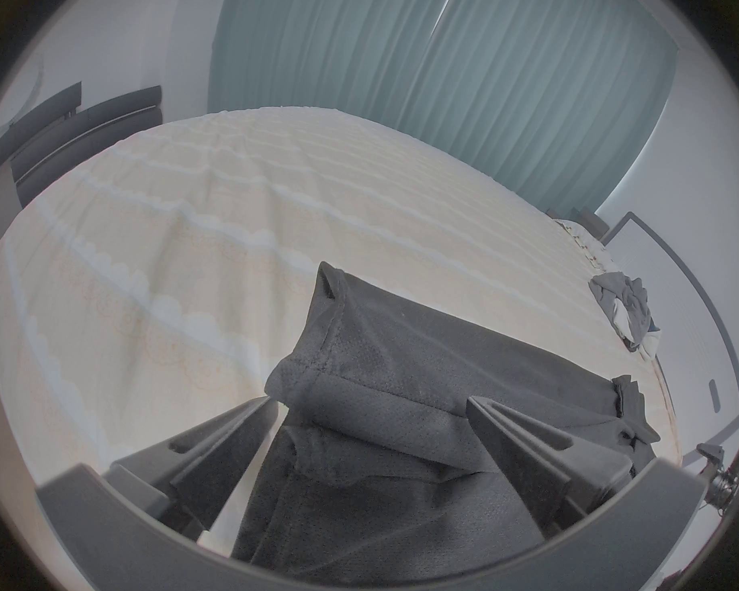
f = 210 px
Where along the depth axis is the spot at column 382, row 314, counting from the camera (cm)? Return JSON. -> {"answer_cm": 13.3}
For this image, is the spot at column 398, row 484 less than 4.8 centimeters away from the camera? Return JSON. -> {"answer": false}
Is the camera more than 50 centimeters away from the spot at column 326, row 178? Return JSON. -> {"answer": false}
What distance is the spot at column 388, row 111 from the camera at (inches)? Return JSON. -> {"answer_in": 42.8}
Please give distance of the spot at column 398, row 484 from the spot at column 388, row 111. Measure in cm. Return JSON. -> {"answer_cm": 163.9}
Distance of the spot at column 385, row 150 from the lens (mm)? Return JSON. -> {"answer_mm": 447}
